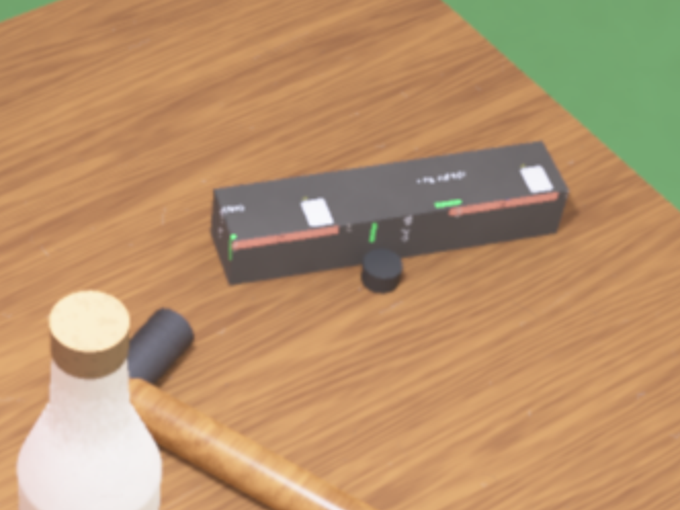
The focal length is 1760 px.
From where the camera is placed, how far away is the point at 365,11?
3.838 ft

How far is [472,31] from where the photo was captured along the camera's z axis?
1.167m

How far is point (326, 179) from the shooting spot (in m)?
1.005

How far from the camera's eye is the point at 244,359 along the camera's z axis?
0.956 meters

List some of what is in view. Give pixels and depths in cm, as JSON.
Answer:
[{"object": "box", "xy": [386, 211], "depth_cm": 99.2}, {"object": "bottle", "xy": [89, 506], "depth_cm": 70.4}]

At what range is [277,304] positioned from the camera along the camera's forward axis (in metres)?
0.986
